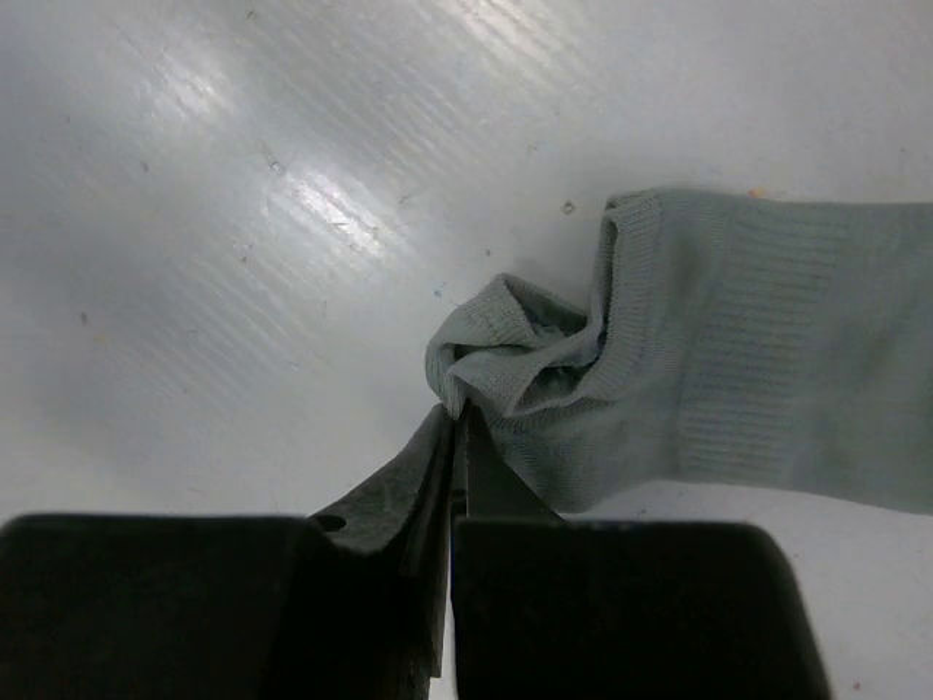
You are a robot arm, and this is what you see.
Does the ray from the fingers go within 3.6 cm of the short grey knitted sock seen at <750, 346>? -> no
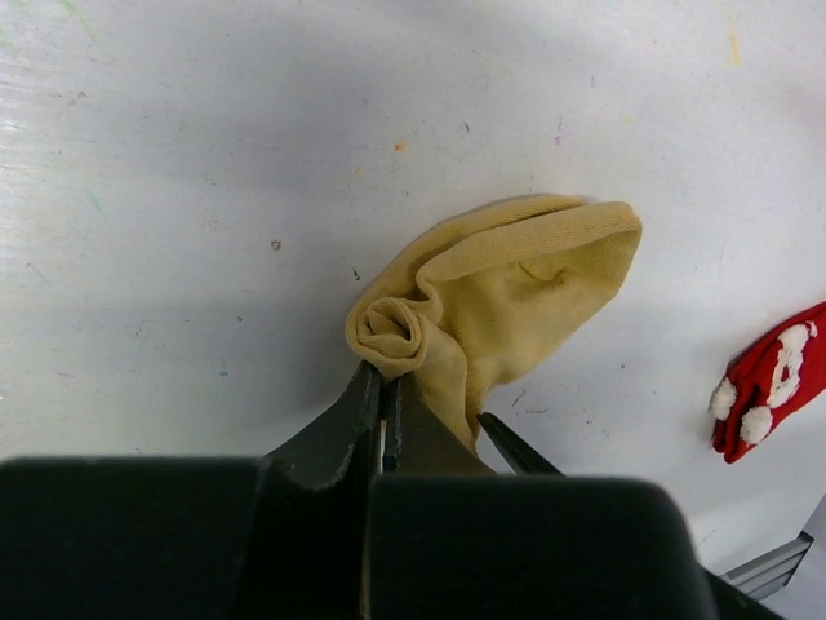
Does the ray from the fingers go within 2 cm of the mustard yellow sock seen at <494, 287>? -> no
